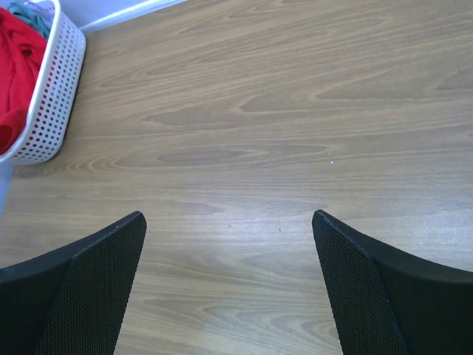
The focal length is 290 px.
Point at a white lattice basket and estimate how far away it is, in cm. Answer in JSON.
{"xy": [40, 140], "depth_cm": 52.2}
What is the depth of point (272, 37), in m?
0.431
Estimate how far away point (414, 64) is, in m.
0.337
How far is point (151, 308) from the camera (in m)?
0.405
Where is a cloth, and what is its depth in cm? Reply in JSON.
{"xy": [22, 44], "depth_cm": 55.7}
